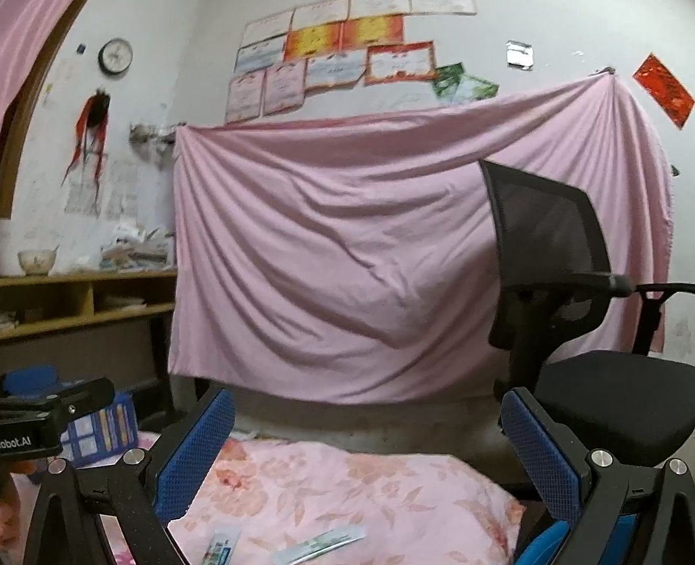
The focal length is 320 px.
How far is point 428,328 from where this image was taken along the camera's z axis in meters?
0.976

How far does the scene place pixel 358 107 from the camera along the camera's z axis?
108.3 centimetres

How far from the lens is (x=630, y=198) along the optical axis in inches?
29.91

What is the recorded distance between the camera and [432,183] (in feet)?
3.218

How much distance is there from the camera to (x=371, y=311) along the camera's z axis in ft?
3.341

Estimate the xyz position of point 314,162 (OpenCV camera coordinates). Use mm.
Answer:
(-122, -428, 1084)

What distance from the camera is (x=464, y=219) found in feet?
3.154

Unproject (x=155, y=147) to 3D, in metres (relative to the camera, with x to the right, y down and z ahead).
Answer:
(-0.993, -0.701, 1.325)

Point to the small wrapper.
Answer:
[219, 555]

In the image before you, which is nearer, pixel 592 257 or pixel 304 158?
pixel 592 257

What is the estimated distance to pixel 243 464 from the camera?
30.4 cm

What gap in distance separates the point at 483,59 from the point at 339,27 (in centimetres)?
64.7

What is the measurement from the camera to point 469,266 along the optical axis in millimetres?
938

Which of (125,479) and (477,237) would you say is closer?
(125,479)

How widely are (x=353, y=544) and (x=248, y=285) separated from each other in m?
1.011

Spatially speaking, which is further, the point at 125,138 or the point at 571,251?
the point at 125,138

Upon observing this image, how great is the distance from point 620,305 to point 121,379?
81.27 inches

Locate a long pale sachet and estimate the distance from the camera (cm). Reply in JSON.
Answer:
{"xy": [320, 548], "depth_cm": 19.1}

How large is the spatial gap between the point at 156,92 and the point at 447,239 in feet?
5.305
